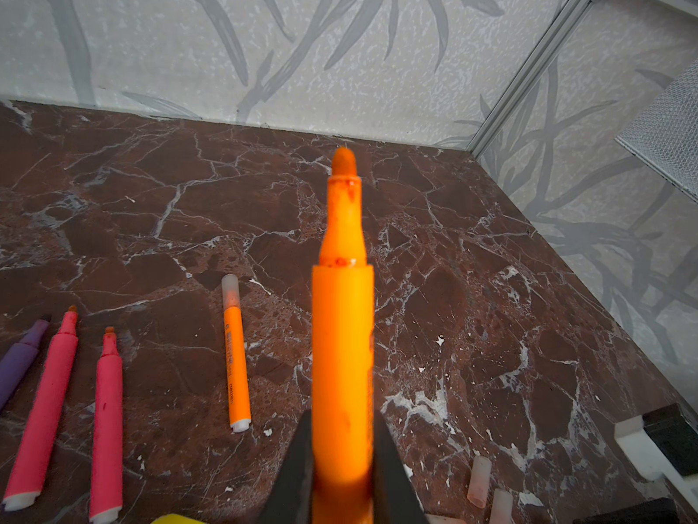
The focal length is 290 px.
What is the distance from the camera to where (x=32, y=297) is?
23.2cm

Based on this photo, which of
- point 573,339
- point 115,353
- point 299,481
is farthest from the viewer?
point 573,339

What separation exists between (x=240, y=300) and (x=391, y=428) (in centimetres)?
18.7

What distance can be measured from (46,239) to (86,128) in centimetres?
16.5

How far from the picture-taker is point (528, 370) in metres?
0.384

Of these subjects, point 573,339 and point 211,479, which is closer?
point 211,479

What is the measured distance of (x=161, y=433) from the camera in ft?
0.700

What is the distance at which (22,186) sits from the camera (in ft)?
0.923

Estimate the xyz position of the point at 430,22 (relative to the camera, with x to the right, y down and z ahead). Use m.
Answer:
(0.143, -0.394, 0.517)

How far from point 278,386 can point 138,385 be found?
107 mm

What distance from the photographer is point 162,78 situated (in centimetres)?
41.4

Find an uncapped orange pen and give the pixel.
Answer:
(342, 339)

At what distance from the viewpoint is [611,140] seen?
0.576 metres

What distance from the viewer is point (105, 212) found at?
29.8 centimetres

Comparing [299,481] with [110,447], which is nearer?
[299,481]

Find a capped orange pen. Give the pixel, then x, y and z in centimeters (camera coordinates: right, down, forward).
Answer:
(235, 359), at (-9.6, 7.7, 24.8)

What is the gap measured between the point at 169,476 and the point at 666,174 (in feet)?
2.248

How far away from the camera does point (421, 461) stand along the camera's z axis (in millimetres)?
270

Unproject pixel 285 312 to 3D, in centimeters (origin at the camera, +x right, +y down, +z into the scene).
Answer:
(-6.7, 5.0, 30.7)
